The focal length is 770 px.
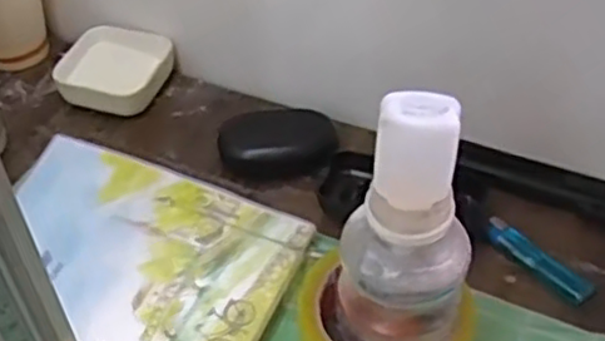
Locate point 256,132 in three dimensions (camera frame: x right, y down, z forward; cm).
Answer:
(-3.4, -2.8, 57.2)

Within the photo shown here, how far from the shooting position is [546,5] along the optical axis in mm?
477

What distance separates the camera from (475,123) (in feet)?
1.82

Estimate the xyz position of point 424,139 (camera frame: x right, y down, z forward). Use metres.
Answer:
(0.050, -0.013, 0.323)

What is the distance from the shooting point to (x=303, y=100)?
611mm

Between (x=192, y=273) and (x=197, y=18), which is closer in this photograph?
(x=192, y=273)

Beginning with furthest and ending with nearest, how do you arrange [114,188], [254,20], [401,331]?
[254,20]
[114,188]
[401,331]

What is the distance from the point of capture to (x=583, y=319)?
482 mm

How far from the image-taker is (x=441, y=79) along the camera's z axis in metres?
0.55

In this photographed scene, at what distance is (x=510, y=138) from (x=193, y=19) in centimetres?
26.1

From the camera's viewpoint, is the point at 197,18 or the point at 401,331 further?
the point at 197,18

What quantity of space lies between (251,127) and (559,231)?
0.23 meters

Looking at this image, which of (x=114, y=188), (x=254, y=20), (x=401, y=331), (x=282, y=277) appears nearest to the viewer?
(x=401, y=331)

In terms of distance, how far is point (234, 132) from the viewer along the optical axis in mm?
570

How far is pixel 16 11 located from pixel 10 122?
0.10 metres

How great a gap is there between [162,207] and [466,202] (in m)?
0.21

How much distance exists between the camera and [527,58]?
50.8 centimetres

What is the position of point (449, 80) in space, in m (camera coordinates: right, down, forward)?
(0.102, -0.063, 0.548)

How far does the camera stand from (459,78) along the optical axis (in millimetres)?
544

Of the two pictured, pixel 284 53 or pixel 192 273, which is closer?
pixel 192 273

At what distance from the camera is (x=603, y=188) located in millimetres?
530

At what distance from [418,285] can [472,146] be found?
0.697 feet

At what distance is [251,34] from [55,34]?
0.20 meters
